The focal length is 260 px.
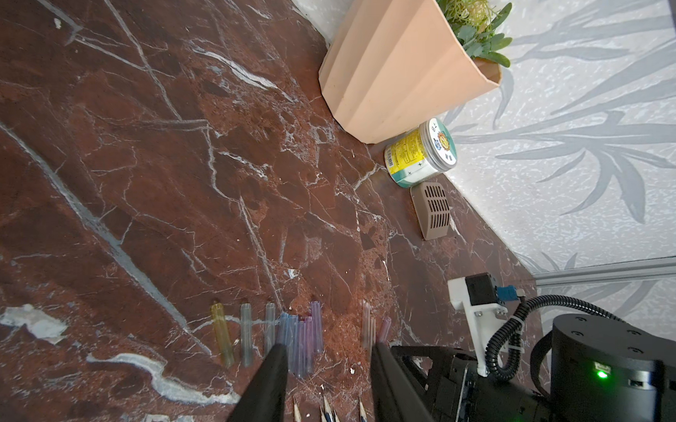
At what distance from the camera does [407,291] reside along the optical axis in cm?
39.2

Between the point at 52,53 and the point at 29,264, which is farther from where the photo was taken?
the point at 52,53

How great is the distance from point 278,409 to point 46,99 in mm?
258

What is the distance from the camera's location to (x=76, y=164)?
0.601 ft

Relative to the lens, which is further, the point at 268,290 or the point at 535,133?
the point at 535,133

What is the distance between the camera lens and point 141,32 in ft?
0.789

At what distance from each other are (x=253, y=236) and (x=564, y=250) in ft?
2.778

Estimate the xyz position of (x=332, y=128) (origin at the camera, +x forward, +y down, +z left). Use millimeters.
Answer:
(382, -113, 10)

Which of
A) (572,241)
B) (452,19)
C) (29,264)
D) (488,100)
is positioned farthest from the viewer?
(572,241)

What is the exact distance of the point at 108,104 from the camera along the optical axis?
0.206 m

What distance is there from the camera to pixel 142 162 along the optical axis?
211mm

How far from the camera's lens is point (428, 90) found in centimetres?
30.4

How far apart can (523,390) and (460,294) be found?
0.285 feet

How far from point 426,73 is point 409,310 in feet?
0.958

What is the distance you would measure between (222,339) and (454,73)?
0.328 metres

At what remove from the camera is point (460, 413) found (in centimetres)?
23.3

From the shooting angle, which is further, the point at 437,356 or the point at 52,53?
the point at 437,356

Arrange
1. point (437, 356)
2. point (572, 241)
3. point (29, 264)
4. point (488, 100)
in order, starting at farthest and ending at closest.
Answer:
point (572, 241) > point (488, 100) > point (437, 356) > point (29, 264)

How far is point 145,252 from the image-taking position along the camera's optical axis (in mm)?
197

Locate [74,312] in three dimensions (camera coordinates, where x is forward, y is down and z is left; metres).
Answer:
(0.163, 0.062, 0.173)

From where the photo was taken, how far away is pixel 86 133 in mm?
192

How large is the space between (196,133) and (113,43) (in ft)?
0.314

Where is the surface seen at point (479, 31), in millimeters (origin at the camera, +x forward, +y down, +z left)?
(340, -217, -181)
